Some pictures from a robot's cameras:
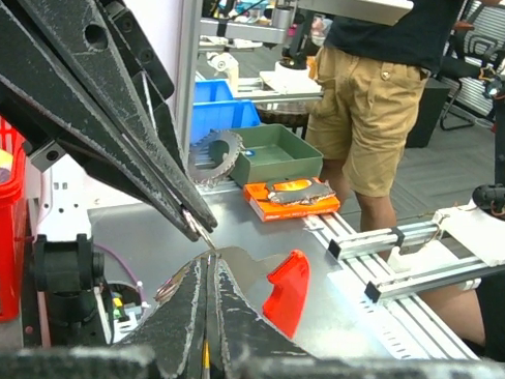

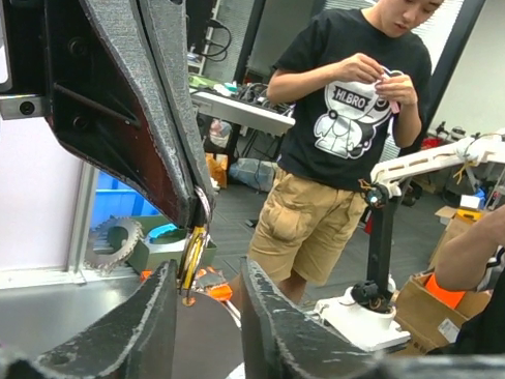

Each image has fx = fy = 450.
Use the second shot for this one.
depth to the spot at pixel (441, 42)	4.1 m
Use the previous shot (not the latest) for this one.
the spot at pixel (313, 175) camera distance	1.0 m
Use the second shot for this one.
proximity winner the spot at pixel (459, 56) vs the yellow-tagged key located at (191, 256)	the yellow-tagged key located at (191, 256)
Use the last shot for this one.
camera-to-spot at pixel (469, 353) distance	0.9 m
